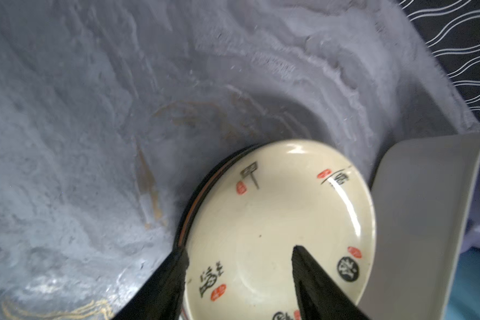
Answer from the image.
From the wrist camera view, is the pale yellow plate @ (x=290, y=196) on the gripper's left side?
No

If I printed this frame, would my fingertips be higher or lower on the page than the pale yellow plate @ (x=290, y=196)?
The fingertips are lower in the frame.

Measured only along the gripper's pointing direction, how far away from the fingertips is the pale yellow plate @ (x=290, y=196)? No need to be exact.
49 mm in the pointing direction.

